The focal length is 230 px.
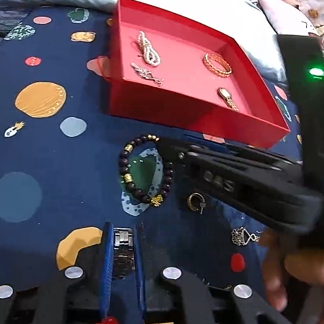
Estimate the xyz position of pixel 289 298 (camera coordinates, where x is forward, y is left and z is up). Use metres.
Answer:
(0.127, -0.099, -0.096)

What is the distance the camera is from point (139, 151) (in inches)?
8.67

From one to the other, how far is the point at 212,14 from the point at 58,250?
0.607 metres

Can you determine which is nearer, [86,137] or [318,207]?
[318,207]

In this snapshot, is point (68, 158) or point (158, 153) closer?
point (68, 158)

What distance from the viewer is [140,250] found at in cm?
9.4

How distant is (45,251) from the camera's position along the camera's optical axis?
0.139 meters

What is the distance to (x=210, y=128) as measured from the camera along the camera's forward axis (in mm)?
264

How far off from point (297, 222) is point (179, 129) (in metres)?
0.182

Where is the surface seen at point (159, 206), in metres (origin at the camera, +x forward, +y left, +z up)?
(0.200, 0.002, -0.039)

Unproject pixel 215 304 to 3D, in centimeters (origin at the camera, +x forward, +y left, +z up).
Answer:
(7.0, -2.1, -5.0)

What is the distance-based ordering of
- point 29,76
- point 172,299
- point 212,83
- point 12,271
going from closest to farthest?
point 172,299, point 12,271, point 29,76, point 212,83

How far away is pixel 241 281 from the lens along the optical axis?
198 millimetres

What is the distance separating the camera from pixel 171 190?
8.42 inches

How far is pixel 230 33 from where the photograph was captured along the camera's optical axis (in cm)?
45.9

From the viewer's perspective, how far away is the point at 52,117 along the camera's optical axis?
197 millimetres

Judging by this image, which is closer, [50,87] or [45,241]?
[45,241]

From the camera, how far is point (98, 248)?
0.092 meters

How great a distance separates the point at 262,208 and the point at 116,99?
0.160m

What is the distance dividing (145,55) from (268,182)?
265 millimetres

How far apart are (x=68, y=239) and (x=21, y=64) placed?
0.681ft

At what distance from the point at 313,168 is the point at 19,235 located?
189 mm

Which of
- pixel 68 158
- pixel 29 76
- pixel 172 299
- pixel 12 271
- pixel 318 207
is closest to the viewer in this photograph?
pixel 172 299
